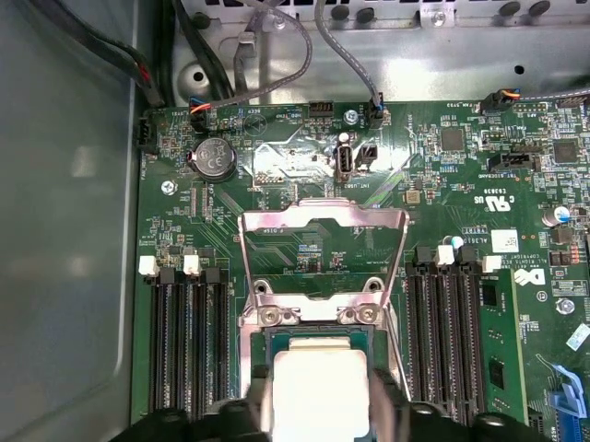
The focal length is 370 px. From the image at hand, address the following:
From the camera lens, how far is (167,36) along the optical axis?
0.215m

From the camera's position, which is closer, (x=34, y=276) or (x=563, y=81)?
(x=34, y=276)

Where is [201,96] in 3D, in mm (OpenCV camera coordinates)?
(-53, -75, 209)

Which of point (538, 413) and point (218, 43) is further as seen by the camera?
point (218, 43)

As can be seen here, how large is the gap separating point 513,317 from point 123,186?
0.603 ft

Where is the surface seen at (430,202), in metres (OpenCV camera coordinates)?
(0.069, -0.012, 0.184)

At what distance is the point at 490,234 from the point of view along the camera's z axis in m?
0.182

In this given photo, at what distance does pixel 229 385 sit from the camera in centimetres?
17.2

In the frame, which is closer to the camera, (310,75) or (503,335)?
(503,335)

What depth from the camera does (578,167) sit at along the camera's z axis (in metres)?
0.185

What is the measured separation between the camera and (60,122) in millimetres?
131

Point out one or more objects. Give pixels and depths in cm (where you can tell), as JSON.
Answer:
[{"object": "case wall", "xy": [64, 230], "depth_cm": 13.2}, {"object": "green motherboard", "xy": [443, 183], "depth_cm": 18.5}, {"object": "cpu cover", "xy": [324, 218]}]

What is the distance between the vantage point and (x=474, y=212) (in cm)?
18.3

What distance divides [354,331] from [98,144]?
14.2cm

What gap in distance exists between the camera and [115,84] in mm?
171

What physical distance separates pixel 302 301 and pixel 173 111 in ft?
0.392

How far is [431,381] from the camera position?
0.558 ft
